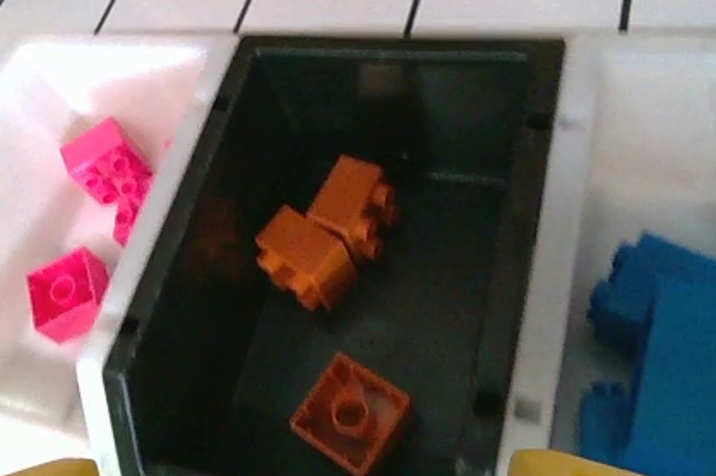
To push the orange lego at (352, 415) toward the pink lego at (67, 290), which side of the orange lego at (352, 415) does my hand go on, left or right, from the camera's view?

right

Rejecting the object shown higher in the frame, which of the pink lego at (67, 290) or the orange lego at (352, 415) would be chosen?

the orange lego

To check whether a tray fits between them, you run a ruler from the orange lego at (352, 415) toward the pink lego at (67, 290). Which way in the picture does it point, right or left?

left

